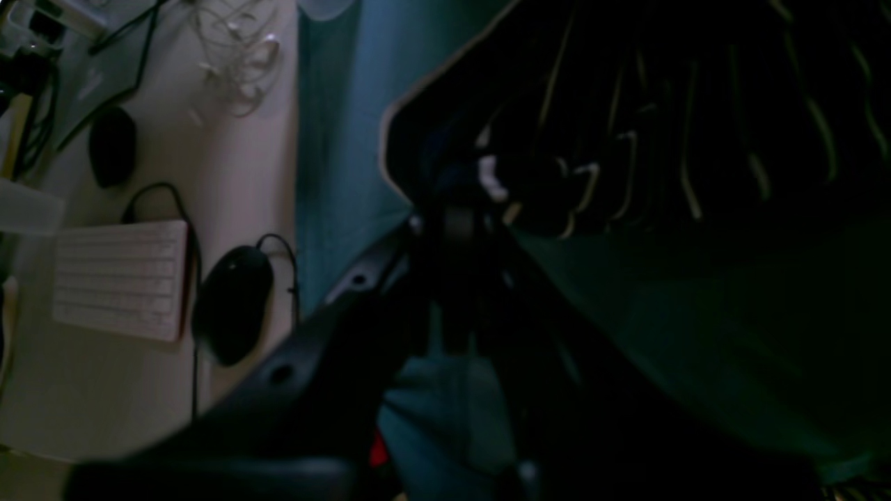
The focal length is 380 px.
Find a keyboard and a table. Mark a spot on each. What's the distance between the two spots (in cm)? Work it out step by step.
Keyboard: pixel (122, 277), depth ≈ 43.1 cm
Table: pixel (342, 139), depth ≈ 32.3 cm
Gap across the image ≈ 31.1 cm
Depth gap = 43.1 - 32.3 = 10.8 cm
Total distance = sqrt(gap across the image^2 + depth gap^2) = sqrt(31.1^2 + 10.8^2) = 32.9 cm
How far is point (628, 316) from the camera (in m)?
0.205
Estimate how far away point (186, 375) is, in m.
0.370
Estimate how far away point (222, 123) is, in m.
0.418
